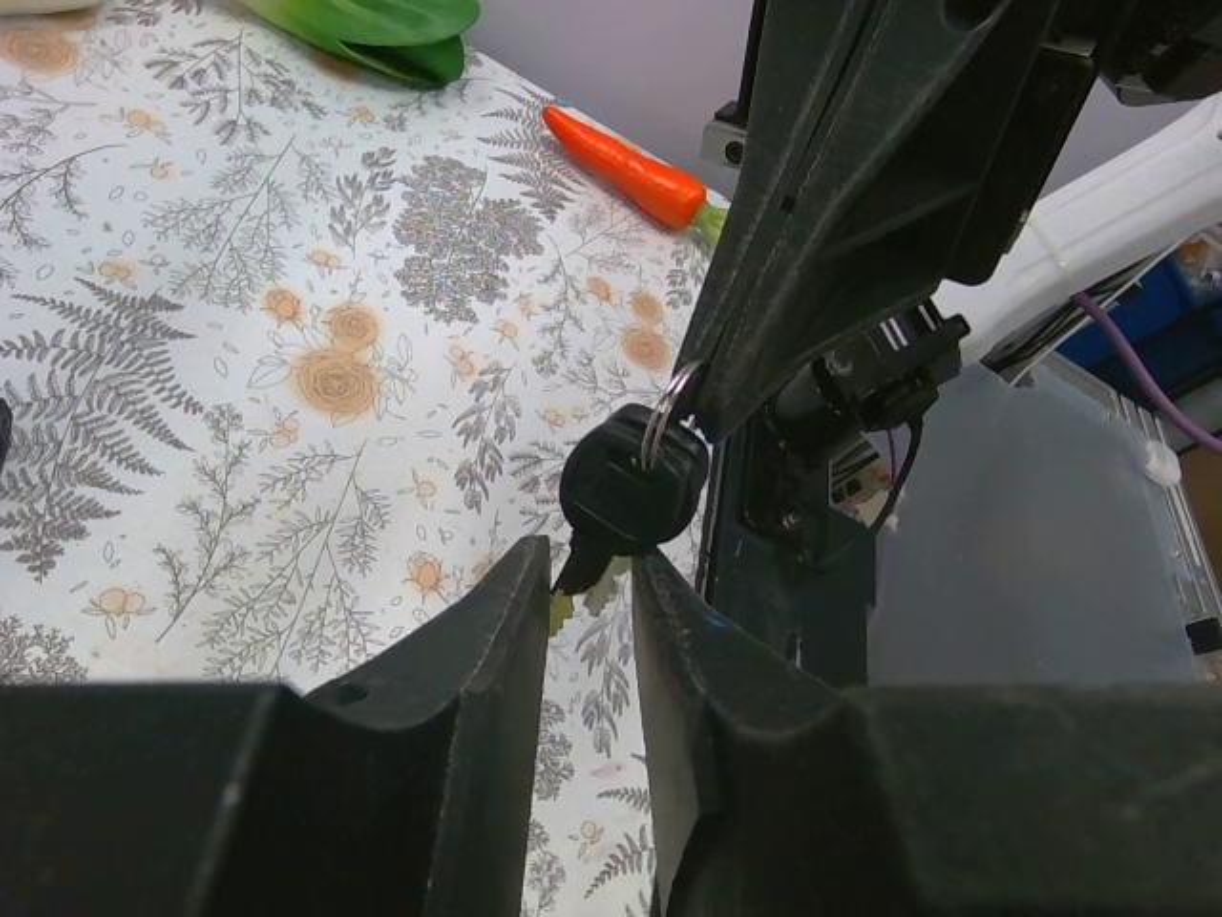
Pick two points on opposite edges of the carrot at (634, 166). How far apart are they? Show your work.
True size ≈ 3.6 cm
Endpoints: (620, 193), (643, 151)
Apparent size = √((643 − 620)² + (193 − 151)²) = 48 px
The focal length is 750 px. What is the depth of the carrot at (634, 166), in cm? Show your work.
Depth = focal length × true size / apparent size = 750 × 3.6 / 48 = 56.2 cm
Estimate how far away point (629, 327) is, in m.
0.536
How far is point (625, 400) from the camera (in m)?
0.499
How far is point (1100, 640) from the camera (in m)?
0.613
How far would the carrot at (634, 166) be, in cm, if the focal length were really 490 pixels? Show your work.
Depth = focal length × true size / apparent size = 490 × 3.6 / 48 = 36.8 cm
